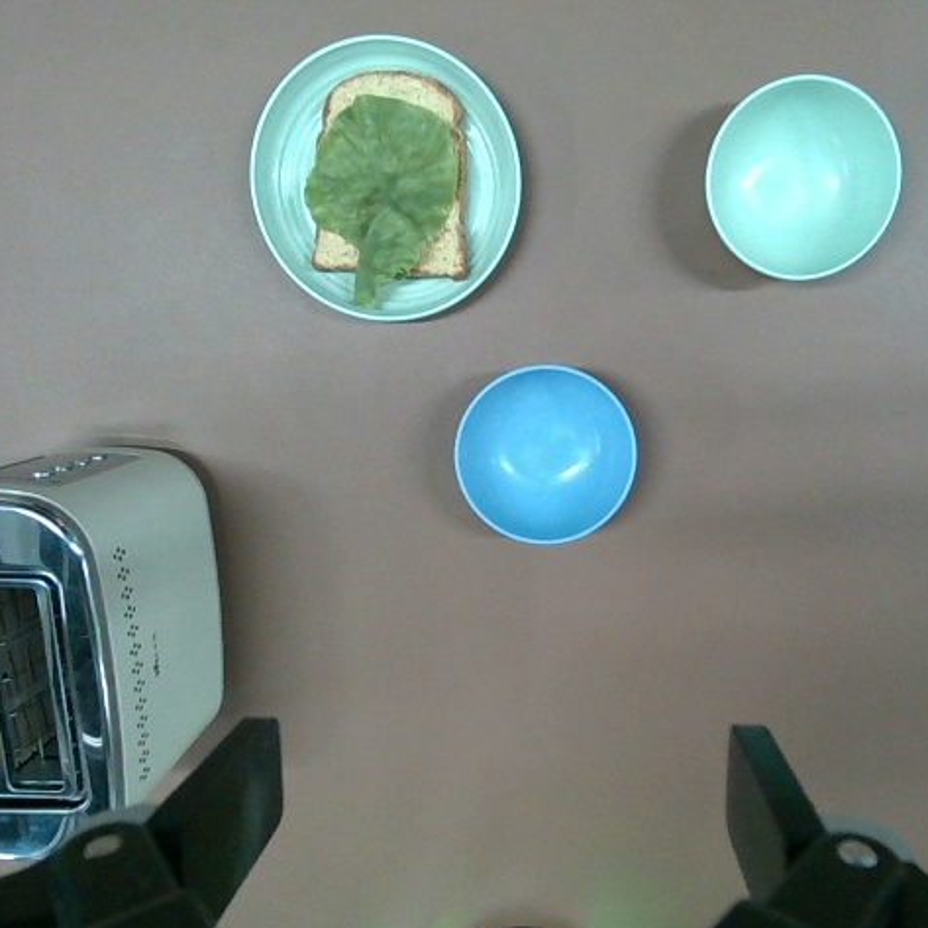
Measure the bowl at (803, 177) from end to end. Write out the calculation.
True size ≈ 13.6 cm
Opposite edges: (804, 75), (804, 279)
Size in the image = 279 - 75 = 204 px
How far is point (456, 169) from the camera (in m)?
0.55
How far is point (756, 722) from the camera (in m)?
0.66
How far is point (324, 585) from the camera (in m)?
0.65
